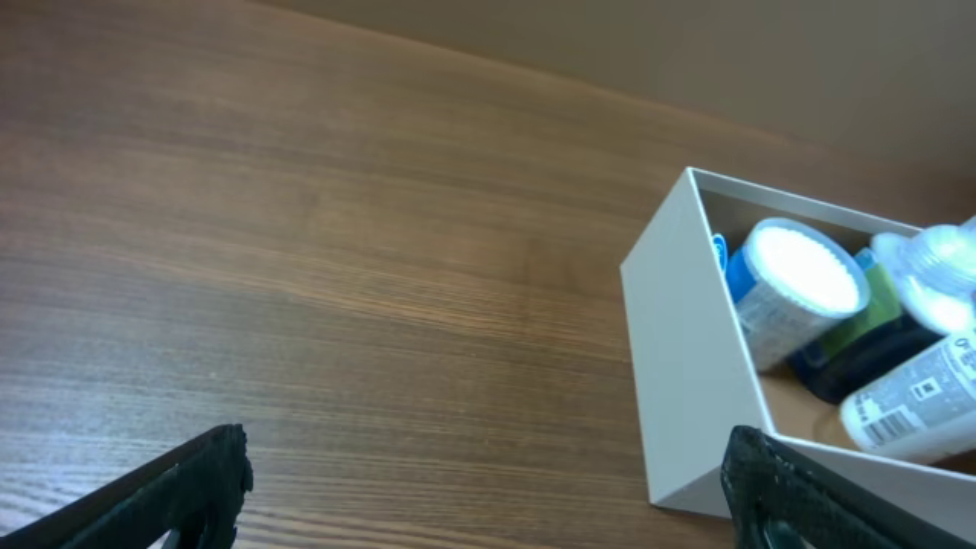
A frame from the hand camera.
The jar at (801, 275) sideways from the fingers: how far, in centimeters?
Maybe 20.0 centimeters right.
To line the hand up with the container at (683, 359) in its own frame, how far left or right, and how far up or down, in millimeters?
Move the gripper 109 millimeters right and 91 millimeters down.
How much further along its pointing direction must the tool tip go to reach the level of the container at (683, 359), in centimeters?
About 15.7 centimeters, forward only.
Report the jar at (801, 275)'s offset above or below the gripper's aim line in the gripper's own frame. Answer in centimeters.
The TCP, moving up or down in the gripper's own frame to center on the jar at (801, 275), needs to go 6.6 centimeters down.
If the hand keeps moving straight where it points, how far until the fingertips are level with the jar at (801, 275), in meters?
About 0.212 meters along the axis.
